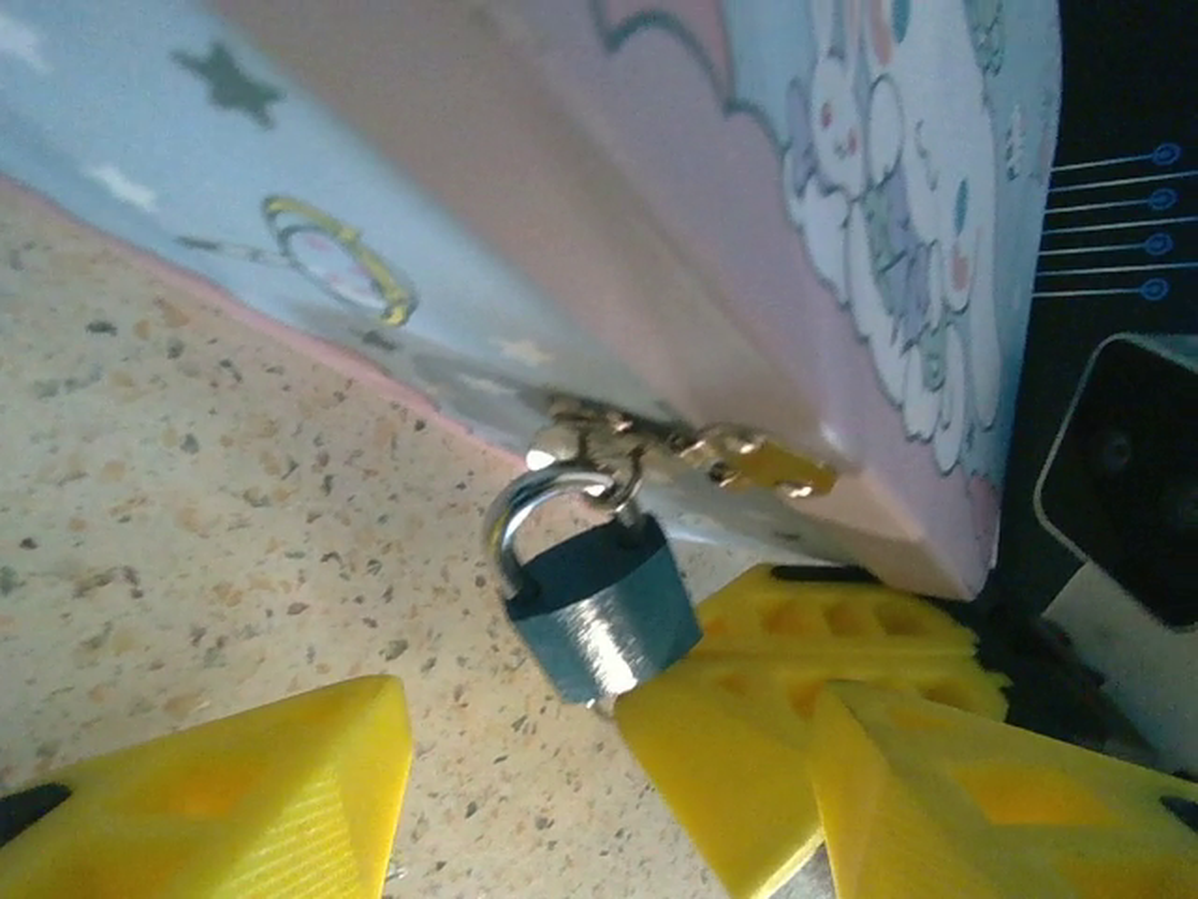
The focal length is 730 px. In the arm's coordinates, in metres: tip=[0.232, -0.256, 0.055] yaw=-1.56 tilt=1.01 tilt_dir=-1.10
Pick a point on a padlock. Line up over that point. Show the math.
Padlock: pixel (592, 604)
Where the gripper would land: (384, 643)
Error right in the picture ≈ 0.000 m
Error up in the picture ≈ 0.015 m
Picture right, in the arm's axes = (cos(yaw), sin(yaw)) = (cos(-1.56), sin(-1.56)) = (0.011, -1.000)
Picture up, in the arm's axes = (-sin(yaw), cos(yaw)) = (1.000, 0.011)
Move = error right * picture right + error up * picture up = 0.000 * (0.011, -1.000) + 0.015 * (1.000, 0.011) = (0.015, 0.000) m
Target = tip + move = (0.232, -0.256) + (0.015, 0.000) = (0.247, -0.256) m
Length of the move = sqrt(0.015^2 + 0.000^2) = 0.015 m
Lined up before moving (within 0.02 m)? 0.015 < 0.02, so yes
